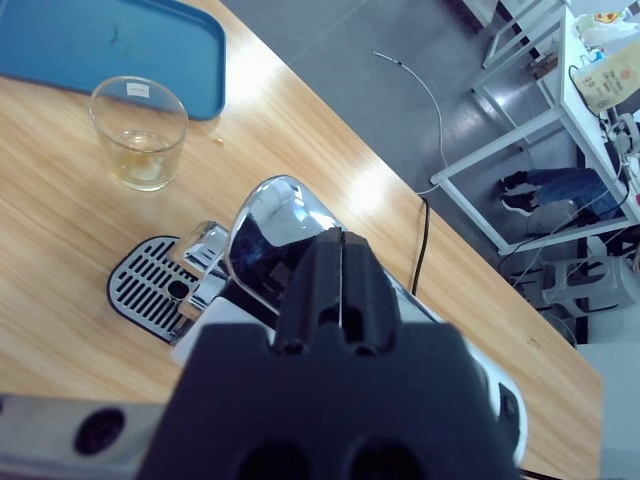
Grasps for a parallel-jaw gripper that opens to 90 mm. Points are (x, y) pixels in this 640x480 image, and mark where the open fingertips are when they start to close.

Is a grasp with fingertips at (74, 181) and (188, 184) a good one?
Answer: No

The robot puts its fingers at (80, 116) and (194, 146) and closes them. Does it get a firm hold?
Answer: Yes

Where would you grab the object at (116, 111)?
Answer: [[78, 121], [195, 138]]

